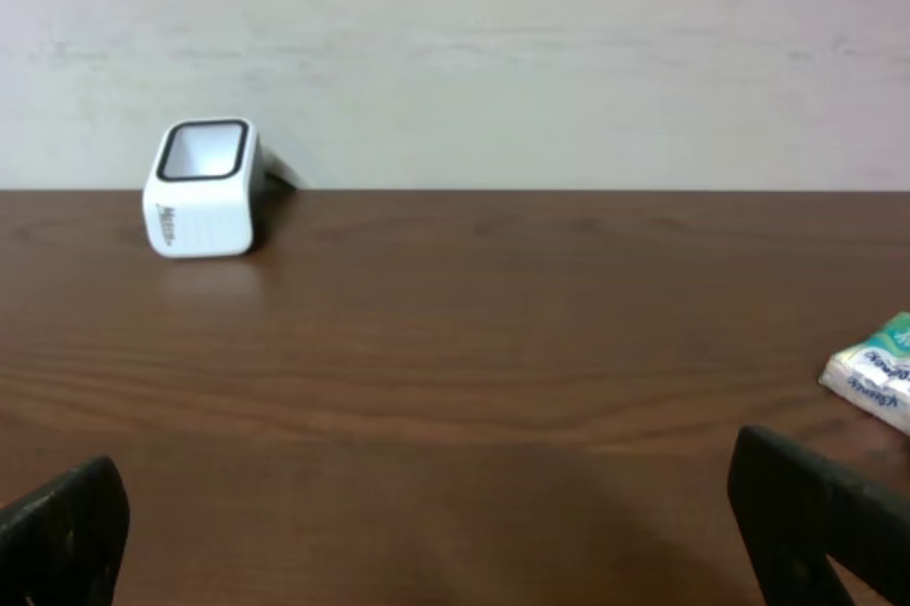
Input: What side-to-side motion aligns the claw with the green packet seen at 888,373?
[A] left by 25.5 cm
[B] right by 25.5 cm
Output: [B]
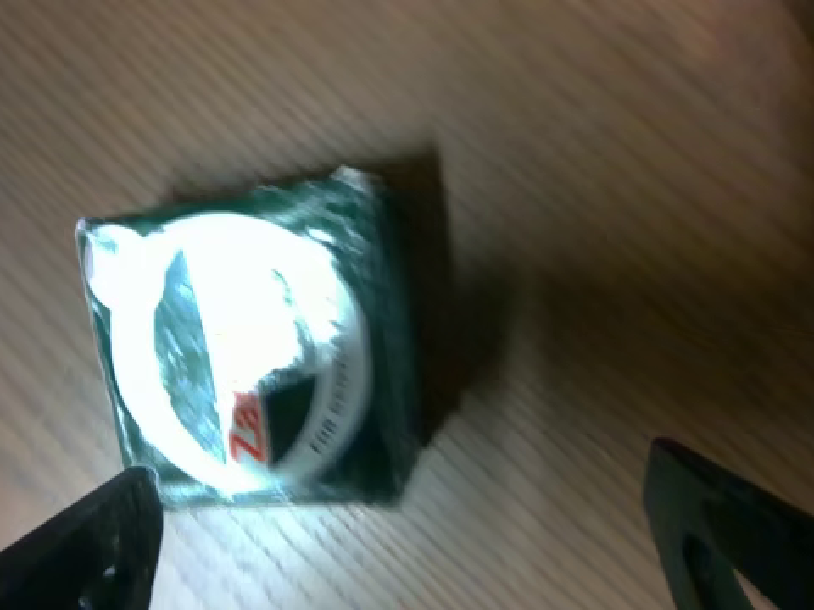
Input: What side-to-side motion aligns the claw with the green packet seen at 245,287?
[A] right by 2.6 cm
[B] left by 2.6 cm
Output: [B]
